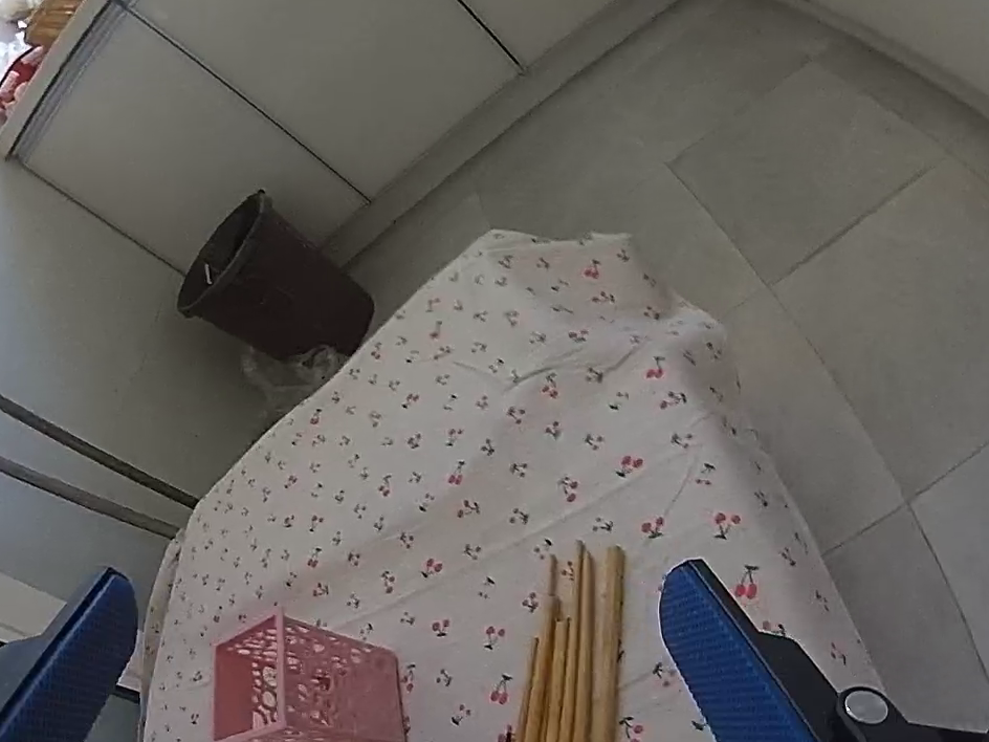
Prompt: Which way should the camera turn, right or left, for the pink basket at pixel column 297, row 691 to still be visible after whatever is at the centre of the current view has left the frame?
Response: left

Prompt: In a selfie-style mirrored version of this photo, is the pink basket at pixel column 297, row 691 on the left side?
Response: no

